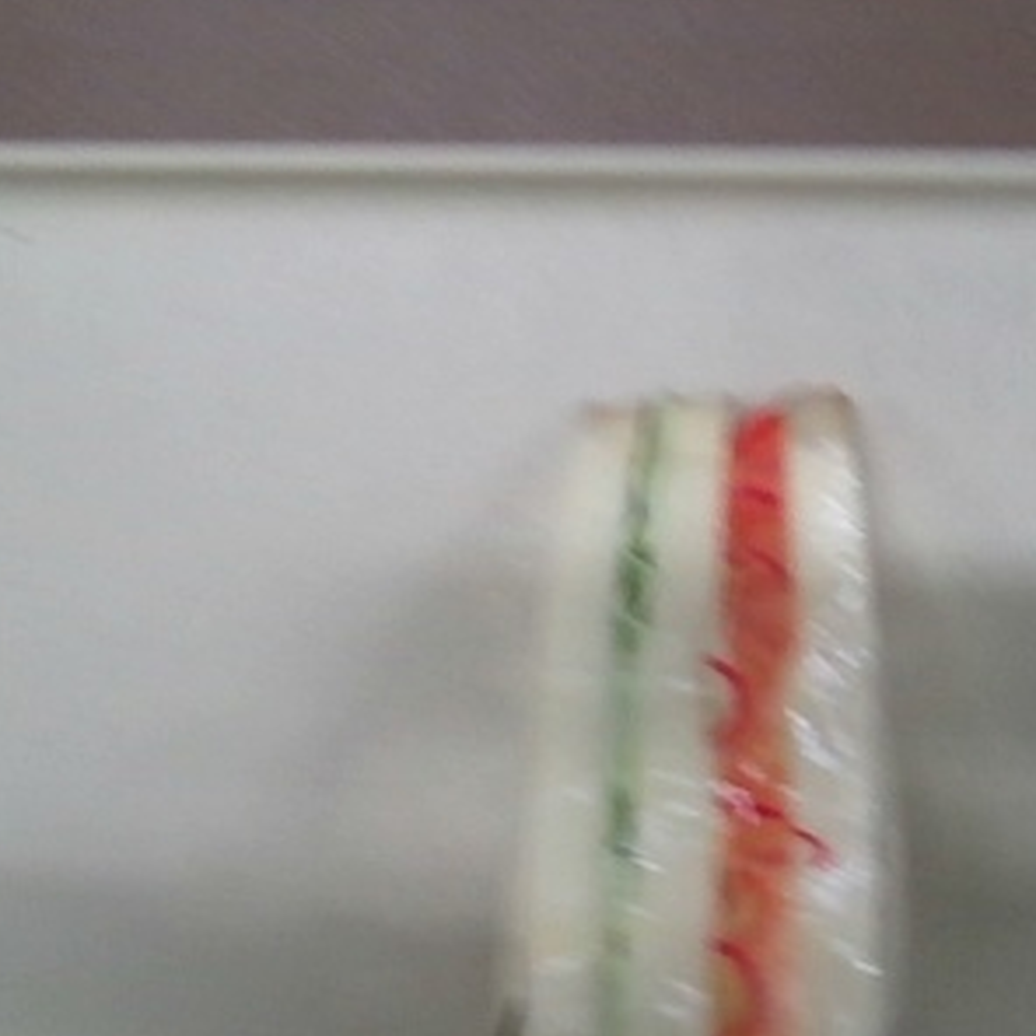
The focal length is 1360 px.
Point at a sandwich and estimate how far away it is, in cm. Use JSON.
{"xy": [694, 890], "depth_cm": 18.6}
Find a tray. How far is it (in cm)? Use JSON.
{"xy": [145, 537], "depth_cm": 25.4}
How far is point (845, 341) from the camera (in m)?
0.234
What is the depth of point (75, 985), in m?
0.279
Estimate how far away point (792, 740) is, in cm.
19.1
